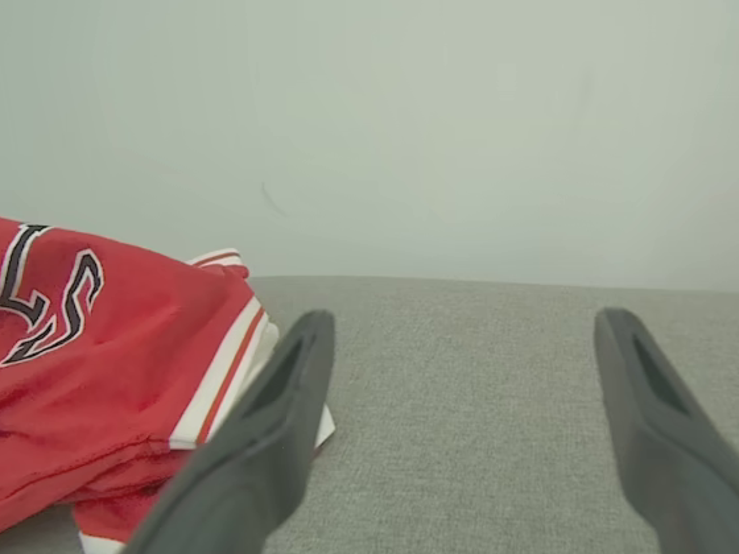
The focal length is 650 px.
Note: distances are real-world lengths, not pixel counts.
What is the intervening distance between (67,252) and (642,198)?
1.626 feet

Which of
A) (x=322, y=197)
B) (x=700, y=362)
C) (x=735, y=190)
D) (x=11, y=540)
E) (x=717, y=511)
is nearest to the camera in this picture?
(x=717, y=511)

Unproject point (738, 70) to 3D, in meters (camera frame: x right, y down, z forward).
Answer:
(0.327, -0.185, 0.535)

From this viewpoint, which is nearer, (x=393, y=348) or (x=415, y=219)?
(x=393, y=348)

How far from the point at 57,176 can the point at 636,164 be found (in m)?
0.62

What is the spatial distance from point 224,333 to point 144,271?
0.173 feet

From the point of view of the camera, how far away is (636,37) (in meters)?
0.55

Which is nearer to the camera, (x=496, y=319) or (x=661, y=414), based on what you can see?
(x=661, y=414)

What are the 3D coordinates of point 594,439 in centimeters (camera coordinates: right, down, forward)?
(11.0, 8.0, 29.8)

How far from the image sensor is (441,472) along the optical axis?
29.4 cm

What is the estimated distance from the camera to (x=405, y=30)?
1.978 feet

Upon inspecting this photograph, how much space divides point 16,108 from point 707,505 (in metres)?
0.82

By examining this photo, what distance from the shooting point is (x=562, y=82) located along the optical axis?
580 millimetres

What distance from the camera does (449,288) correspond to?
494mm

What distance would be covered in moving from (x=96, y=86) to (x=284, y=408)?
0.71 m

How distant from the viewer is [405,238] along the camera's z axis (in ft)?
2.22

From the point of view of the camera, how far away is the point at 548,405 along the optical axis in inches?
12.95

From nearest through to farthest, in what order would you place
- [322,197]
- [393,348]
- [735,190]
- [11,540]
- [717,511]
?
1. [717,511]
2. [11,540]
3. [393,348]
4. [735,190]
5. [322,197]

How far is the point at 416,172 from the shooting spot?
0.65m

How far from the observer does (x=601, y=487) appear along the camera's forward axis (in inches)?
10.65

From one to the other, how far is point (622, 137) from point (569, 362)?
1.009ft

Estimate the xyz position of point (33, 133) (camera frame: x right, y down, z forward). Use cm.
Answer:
(-36.1, -15.4, 74.6)

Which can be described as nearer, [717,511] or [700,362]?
[717,511]
